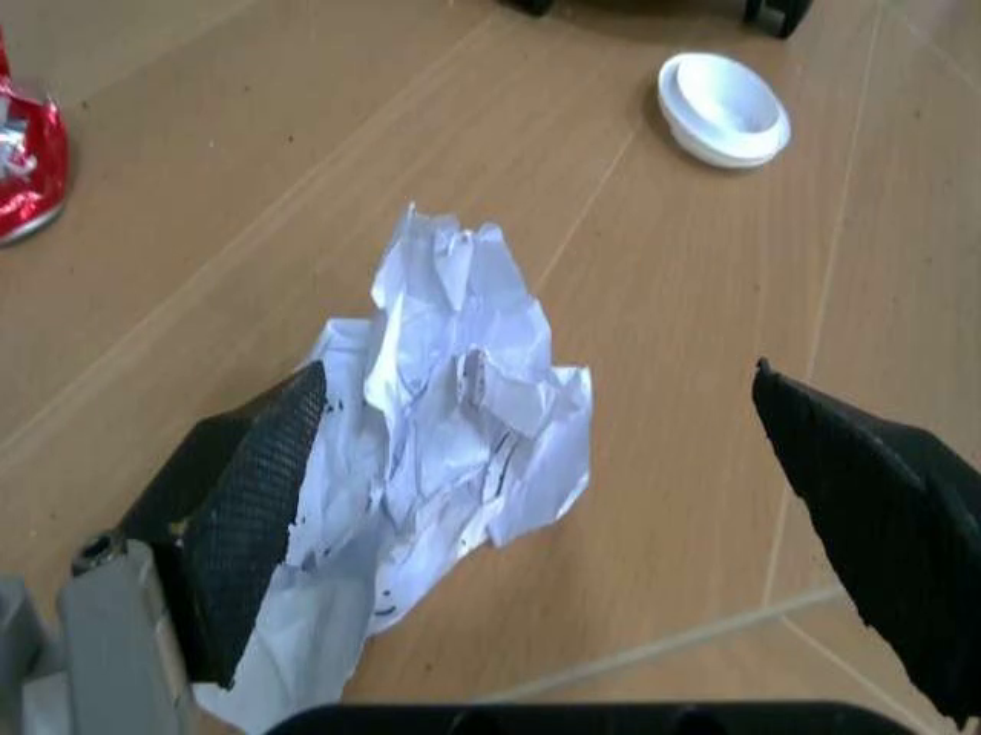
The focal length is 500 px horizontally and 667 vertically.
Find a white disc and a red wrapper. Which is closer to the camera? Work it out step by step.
White disc: pixel (722, 112), depth ≈ 36.0 cm
Red wrapper: pixel (23, 169), depth ≈ 24.5 cm
Compare the depths: 24.5 < 36.0
Closer: red wrapper
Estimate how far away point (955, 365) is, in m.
0.298
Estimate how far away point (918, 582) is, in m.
0.076
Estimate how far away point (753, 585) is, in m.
0.225
